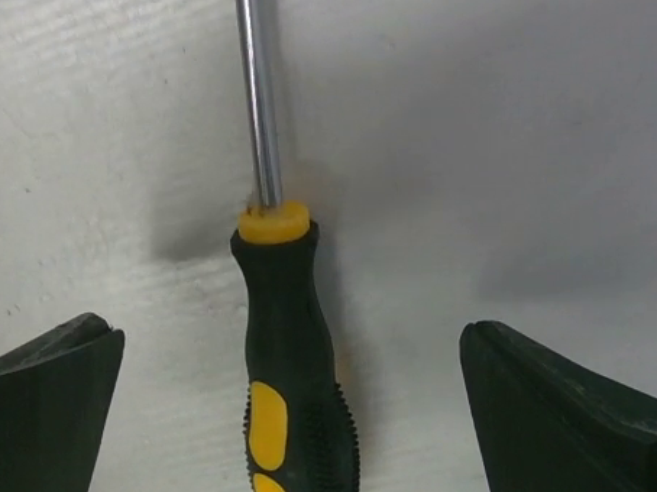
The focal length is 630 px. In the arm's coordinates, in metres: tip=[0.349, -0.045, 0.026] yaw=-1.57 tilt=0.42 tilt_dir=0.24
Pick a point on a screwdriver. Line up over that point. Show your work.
Screwdriver: pixel (301, 447)
Spot straight below the gripper: (286, 322)
Error right in the image: about 0.005 m
Error up in the image: about -0.031 m
Image right, in the arm's axes = (cos(yaw), sin(yaw)) = (cos(-1.57), sin(-1.57)) = (0.001, -1.000)
Image up, in the arm's axes = (-sin(yaw), cos(yaw)) = (1.000, 0.001)
Move = error right * image right + error up * image up = 0.005 * (0.001, -1.000) + (-0.031) * (1.000, 0.001) = (-0.031, -0.005) m
Target = tip + move = (0.349, -0.045) + (-0.031, -0.005) = (0.318, -0.050) m
Length of the move = sqrt((-0.031)^2 + (-0.005)^2) = 0.031 m
Lined up before the move (within 0.02 m)? 0.031 >= 0.02, so no
